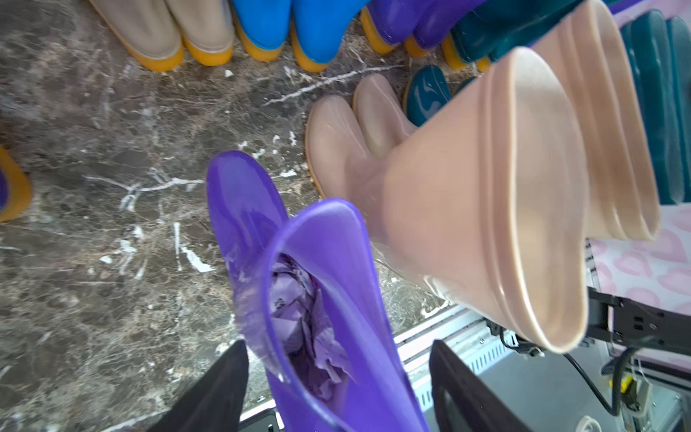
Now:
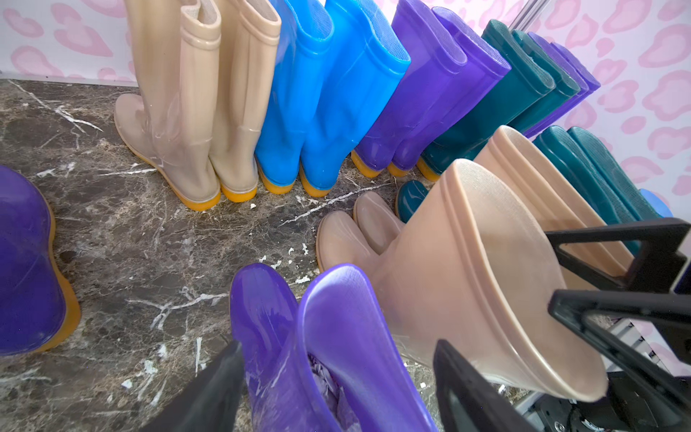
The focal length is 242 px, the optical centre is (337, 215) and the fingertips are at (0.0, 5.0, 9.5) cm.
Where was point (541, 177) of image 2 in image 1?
[611, 91]
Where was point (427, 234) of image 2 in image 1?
[442, 151]
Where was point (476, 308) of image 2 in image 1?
[477, 251]
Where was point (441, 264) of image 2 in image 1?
[451, 192]
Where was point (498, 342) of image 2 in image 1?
[488, 282]
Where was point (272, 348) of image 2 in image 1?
[253, 245]
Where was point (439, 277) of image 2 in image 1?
[444, 207]
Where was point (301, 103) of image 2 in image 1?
out of view
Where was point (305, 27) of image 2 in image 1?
out of view
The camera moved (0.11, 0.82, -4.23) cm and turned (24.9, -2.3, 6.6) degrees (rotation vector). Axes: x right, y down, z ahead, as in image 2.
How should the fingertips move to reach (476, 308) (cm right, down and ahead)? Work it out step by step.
In image 1: (477, 251)
Lens distortion: small
Corrected for the turn = (477, 251) rotated by (-24.9, 2.3, -6.6) degrees = (526, 355)
Shift in x = 526 − 476 = 50 px
Pixels from centre = 526 − 337 = 189 px
Depth = (focal length × move right − pixels from centre × move ahead) / shift = (242 × 0.11 − 189 × (-4.23)) / 50 = (26.62 − (-799.47)) / 50 = 826.09 / 50 = 16.5 cm
Right of the camera ≈ 9.5 cm
Down from the camera ≈ 6.0 cm
Offset = (right, down, depth) − fingertips = (9.5, 6.0, 16.5) − (0.0, 5.0, 9.5) = (9.5, 1.0, 7.0) cm
Between the fingers? no
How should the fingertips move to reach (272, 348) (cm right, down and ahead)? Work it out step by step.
In image 1: (253, 245)
Lens distortion: small, but non-square pixels can throw off triangulation
Estimated depth ≈ 27.2 cm
Right of the camera ≈ -7.3 cm
Down from the camera ≈ 14.0 cm
Offset = (right, down, depth) − fingertips = (-7.3, 14.0, 27.2) − (0.0, 5.0, 9.5) = (-7.3, 9.0, 17.7) cm
Between the fingers? no
